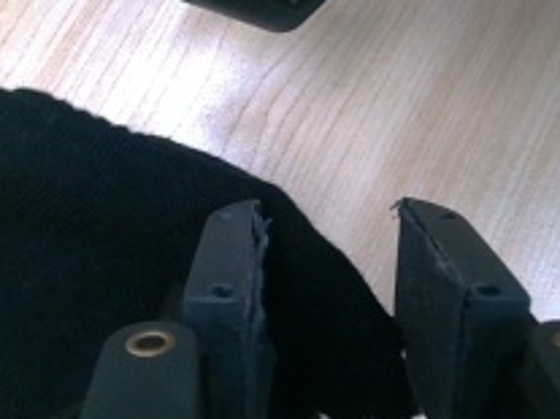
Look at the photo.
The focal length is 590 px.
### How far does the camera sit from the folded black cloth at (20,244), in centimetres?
Around 9.7 cm.

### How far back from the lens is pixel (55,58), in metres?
Around 0.153 m.

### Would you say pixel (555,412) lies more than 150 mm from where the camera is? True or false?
False.

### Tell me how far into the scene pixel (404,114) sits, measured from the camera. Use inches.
Around 6.2 in.

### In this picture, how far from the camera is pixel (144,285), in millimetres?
Around 103 mm.

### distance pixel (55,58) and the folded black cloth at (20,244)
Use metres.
Around 0.074 m.

